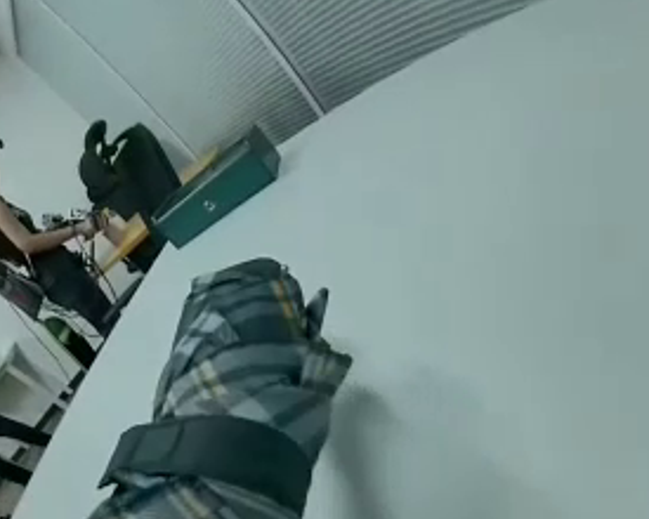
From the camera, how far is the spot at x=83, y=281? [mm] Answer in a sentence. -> The distance from the camera to the spot at x=83, y=281 is 1322 millimeters.
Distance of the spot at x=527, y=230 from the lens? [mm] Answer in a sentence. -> The spot at x=527, y=230 appears at a camera distance of 229 millimeters.
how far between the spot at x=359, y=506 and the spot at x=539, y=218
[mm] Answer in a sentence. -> From the spot at x=359, y=506 to the spot at x=539, y=218 it is 203 millimeters.
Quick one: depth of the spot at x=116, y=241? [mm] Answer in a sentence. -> The distance between the camera and the spot at x=116, y=241 comes out to 1518 millimeters.
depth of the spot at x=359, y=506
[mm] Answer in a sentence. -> From the viewpoint of this photo, the spot at x=359, y=506 is 145 millimeters away.
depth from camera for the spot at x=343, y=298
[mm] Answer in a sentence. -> Seen from the camera, the spot at x=343, y=298 lies at a depth of 275 millimeters.
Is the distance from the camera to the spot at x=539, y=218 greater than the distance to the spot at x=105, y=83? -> No.
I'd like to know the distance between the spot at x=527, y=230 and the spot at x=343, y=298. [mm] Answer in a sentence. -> Taking depth into account, the spot at x=527, y=230 and the spot at x=343, y=298 are 133 millimeters apart.
